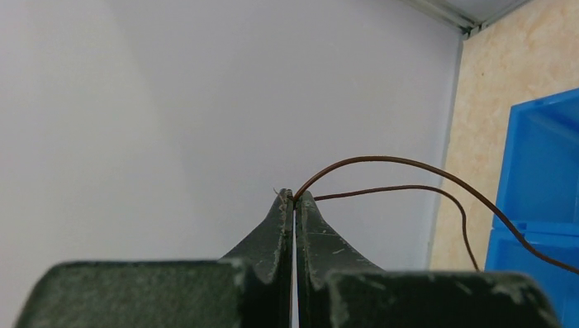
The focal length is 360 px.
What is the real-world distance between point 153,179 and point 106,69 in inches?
7.20

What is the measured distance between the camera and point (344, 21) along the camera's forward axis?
687mm

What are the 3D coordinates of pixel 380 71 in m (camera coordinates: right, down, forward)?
(0.180, -0.183, 0.697)

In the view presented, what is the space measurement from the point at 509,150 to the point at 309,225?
15.44 inches

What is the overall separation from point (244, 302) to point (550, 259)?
43.1 cm

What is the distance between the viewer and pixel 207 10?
23.89 inches

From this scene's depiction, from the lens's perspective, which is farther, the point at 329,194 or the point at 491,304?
the point at 329,194

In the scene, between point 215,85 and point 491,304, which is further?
point 215,85

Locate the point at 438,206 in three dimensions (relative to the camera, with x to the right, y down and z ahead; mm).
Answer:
(276, 80, 658)

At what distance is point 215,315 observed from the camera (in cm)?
3.3

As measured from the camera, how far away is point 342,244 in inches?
3.74

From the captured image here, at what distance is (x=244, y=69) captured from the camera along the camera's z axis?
0.61 metres

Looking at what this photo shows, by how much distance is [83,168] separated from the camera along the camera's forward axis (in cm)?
51.2

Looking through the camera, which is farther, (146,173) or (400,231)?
(400,231)

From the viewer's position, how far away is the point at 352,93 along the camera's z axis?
669mm

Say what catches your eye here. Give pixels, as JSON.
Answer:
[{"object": "thin brown cable", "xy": [378, 157]}]

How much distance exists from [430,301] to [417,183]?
692mm

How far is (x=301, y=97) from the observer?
2.086 feet
